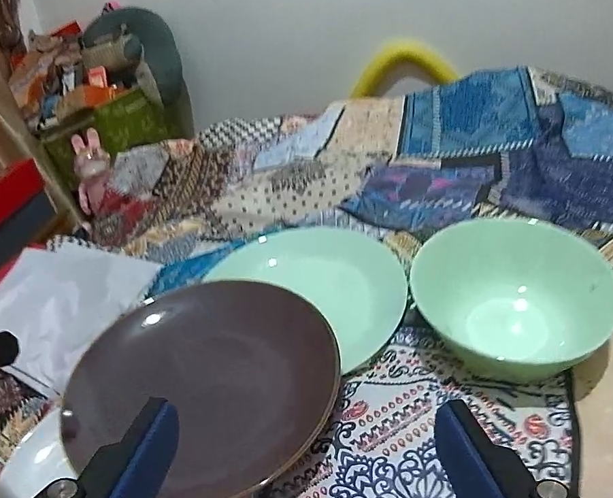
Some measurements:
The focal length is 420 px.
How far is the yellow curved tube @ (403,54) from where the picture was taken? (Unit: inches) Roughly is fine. Depth: 54 inches.
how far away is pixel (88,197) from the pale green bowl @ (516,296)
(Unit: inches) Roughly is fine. 40 inches or so.
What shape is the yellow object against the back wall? A curved arch
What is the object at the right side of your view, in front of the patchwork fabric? A pale green bowl
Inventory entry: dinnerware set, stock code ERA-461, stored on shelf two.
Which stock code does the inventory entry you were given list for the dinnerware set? ERA-461
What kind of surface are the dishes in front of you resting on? Patterned fabric
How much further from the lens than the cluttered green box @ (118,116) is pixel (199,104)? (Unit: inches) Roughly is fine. 12 inches farther.
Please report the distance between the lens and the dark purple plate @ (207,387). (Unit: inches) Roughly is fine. Roughly 11 inches.
